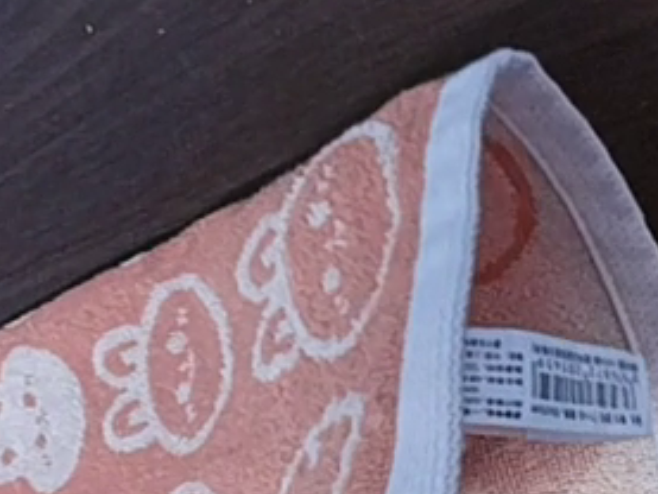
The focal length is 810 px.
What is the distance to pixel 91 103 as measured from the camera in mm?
272

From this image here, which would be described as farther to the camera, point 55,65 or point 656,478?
point 55,65

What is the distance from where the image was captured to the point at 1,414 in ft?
0.866

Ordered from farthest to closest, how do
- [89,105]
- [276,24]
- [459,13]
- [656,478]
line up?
[89,105] > [276,24] > [459,13] > [656,478]

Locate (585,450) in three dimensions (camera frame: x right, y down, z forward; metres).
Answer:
(0.055, 0.046, 0.168)

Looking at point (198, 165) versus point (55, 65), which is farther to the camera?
point (55, 65)

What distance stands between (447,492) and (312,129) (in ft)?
0.474

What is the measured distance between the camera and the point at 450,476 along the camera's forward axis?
3.80 inches

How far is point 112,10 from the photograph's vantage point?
27.2 cm

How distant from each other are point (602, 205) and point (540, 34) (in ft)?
0.177

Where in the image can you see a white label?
[554, 385]

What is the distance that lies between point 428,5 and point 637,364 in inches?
4.30

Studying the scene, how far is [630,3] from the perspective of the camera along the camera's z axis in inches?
7.08

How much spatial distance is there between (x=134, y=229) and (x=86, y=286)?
0.024 meters

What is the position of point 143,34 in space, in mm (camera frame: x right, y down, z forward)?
(-64, -71, 262)

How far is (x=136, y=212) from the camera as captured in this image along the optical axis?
25.5cm

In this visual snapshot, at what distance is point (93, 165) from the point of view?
26.8 centimetres

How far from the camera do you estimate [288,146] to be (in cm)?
22.7
